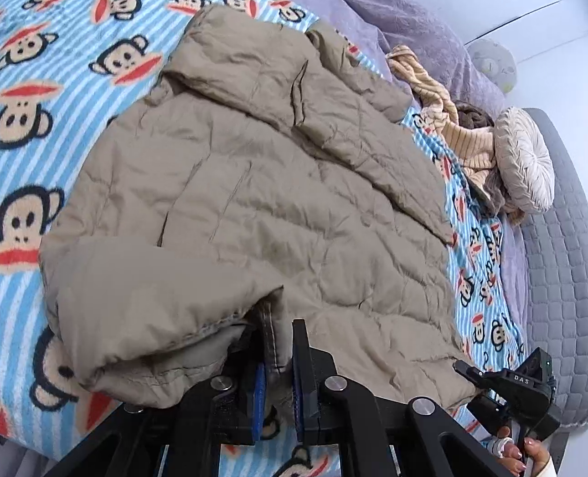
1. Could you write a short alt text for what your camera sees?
A padded tan garment is spread over a blue striped sheet printed with monkey faces, with black grippers at the edges of the view.
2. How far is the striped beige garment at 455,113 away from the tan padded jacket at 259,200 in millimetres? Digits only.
788
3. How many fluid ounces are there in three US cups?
Three US cups hold 24 US fluid ounces.
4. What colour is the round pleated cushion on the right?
Off-white or cream
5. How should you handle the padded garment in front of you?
Grip the fabric gently, without snagging it
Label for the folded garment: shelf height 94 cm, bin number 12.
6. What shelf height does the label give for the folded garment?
The label gives a shelf height of 94 cm.
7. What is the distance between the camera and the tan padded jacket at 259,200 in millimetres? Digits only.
226
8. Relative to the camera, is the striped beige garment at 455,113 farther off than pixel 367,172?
Yes
